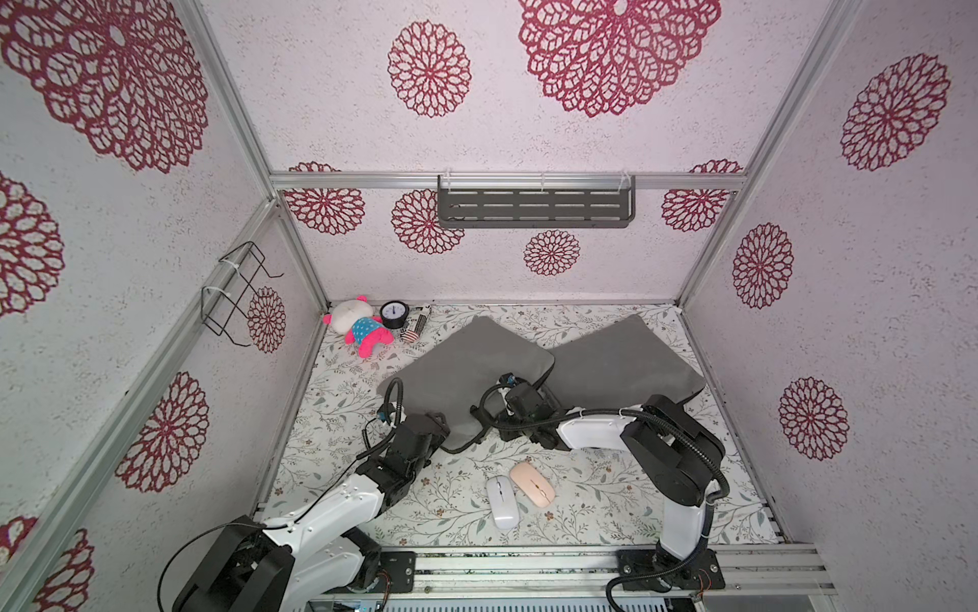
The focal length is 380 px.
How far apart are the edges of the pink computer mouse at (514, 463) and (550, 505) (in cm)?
12.1
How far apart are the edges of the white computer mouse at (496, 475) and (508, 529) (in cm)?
11.2
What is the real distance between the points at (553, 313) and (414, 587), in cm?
82.3
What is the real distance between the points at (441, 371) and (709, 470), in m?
0.70
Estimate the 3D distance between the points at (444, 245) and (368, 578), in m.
0.83
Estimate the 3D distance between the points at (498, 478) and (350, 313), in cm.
63.0
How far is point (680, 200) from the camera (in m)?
1.01
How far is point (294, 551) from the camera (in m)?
0.45
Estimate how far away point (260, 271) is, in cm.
86.3
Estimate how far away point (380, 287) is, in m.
1.24
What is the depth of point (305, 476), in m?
0.88
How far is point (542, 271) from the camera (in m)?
1.20
